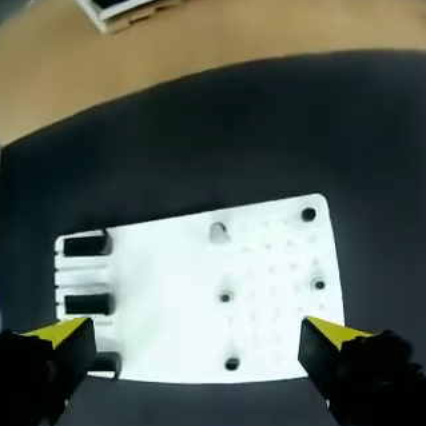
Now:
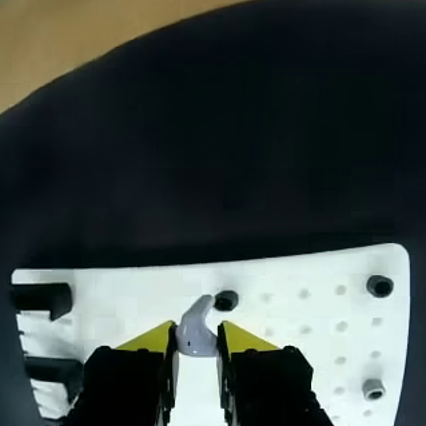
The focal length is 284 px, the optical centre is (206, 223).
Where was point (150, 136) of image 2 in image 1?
[171, 142]
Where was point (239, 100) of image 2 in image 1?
[225, 122]
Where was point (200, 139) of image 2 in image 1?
[202, 143]
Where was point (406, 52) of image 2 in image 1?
[329, 87]
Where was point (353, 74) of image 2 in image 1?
[293, 104]
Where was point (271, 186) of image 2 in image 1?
[243, 167]
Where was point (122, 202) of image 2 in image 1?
[151, 181]
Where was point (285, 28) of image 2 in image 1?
[254, 78]
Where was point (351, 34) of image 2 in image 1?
[294, 79]
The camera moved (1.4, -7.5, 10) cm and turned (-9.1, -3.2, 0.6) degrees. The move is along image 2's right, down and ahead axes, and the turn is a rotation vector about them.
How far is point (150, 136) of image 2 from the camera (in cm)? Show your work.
Match in image 1: (171, 142)
Lens distortion: small
With the camera's turn undone = (171, 142) rotated by (9.1, 3.2, -0.6) degrees = (184, 91)
Disparity in y = 91 - 136 = -45 px
Pixels from centre = 91 - 223 = -132 px
Depth = (focal length · move down - pixels from centre · move ahead) / disparity = (284 · (-7.5) - (-132) · 10) / (-45) = (-2130 - (-1320)) / (-45) = -810 / (-45) = 18.0 cm
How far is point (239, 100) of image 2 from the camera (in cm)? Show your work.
Match in image 1: (225, 122)
Lens distortion: too large to triangulate
Estimated depth ≈ 15.8 cm
